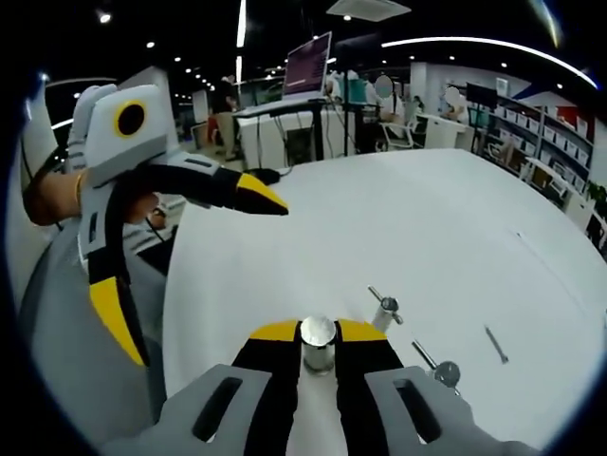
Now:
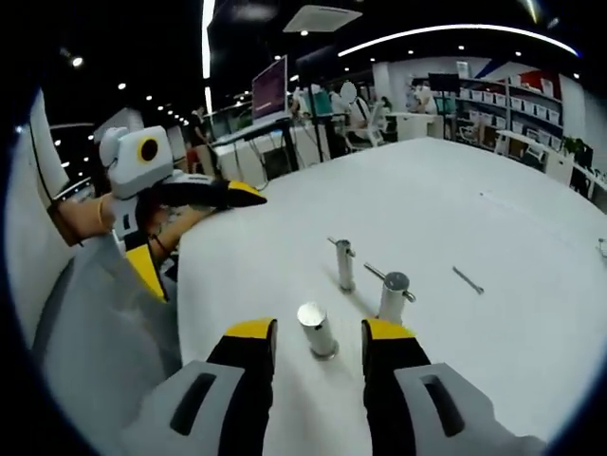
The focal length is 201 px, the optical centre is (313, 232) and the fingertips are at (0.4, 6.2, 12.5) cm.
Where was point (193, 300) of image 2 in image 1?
[184, 304]
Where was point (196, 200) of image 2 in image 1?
[193, 194]
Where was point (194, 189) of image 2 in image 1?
[192, 178]
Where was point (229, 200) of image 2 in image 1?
[235, 201]
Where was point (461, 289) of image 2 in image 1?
[490, 355]
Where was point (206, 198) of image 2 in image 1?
[206, 192]
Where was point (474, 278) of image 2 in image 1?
[502, 343]
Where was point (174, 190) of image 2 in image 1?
[166, 175]
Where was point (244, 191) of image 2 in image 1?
[255, 192]
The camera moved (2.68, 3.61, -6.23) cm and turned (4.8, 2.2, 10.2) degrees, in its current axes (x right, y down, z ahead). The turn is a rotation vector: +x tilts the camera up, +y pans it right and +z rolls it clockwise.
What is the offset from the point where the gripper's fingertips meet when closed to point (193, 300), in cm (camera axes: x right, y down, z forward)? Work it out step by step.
Same point in image 1: (184, 304)
Lens distortion: too large to triangulate
Estimated depth ~ 22.7 cm
Right of the camera ~ -16.2 cm
Down from the camera ~ 9.3 cm
From the fingertips = (right, down, depth) - fingertips = (-16.2, 9.3, 22.7) - (0.4, 6.2, 12.5) = (-16.6, 3.1, 10.2) cm
Between the fingers? no
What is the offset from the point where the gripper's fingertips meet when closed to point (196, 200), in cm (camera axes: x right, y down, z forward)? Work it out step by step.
Same point in image 1: (193, 194)
Lens distortion: too large to triangulate
Estimated depth ~ 19.7 cm
Right of the camera ~ -13.1 cm
Down from the camera ~ -3.5 cm
From the fingertips = (right, down, depth) - fingertips = (-13.1, -3.5, 19.7) - (0.4, 6.2, 12.5) = (-13.5, -9.7, 7.2) cm
Between the fingers? no
